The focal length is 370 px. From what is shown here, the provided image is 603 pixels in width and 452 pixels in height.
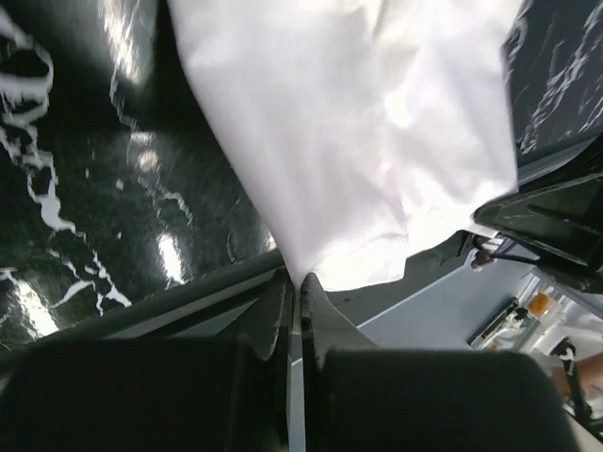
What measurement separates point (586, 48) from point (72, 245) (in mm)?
484

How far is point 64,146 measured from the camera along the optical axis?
0.15 m

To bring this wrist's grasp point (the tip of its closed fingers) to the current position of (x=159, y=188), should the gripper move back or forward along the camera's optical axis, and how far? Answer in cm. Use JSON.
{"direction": "forward", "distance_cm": 4.0}

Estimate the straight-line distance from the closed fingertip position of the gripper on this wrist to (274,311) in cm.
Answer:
5.2

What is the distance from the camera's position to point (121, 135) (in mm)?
164

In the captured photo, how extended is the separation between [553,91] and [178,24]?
15.68 inches

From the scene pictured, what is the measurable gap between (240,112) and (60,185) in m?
0.09

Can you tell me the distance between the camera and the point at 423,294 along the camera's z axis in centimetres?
49.0

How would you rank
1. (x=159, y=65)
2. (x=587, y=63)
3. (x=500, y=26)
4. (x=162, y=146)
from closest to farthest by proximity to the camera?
(x=159, y=65) → (x=162, y=146) → (x=500, y=26) → (x=587, y=63)

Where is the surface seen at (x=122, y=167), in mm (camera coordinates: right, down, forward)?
(-85, -29, 172)

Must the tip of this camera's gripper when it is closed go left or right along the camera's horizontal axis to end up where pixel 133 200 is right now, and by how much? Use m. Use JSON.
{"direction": "left", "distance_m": 0.084}

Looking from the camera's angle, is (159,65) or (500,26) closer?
(159,65)

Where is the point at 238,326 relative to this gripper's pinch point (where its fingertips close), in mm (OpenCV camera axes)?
(-13, 4, -63)

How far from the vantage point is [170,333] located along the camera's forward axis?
0.843 ft

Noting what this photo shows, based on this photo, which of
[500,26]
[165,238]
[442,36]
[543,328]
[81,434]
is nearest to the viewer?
[81,434]

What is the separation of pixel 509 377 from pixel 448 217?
251mm

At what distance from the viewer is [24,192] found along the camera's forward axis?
6.09 inches

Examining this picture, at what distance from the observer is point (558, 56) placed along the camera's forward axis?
347mm

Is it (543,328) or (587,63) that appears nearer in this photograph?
(587,63)

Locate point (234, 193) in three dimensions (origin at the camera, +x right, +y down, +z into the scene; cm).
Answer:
(-4.1, -2.1, 22.0)

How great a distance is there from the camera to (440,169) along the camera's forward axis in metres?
0.26

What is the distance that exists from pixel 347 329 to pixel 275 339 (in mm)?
18

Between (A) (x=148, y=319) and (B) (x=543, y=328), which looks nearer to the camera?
(A) (x=148, y=319)

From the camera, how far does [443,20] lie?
0.23 metres

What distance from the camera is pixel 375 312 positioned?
43.0 centimetres

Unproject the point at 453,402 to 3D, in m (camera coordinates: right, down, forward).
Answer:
(0.013, 0.015, 0.031)

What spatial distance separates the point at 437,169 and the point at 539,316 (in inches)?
38.56
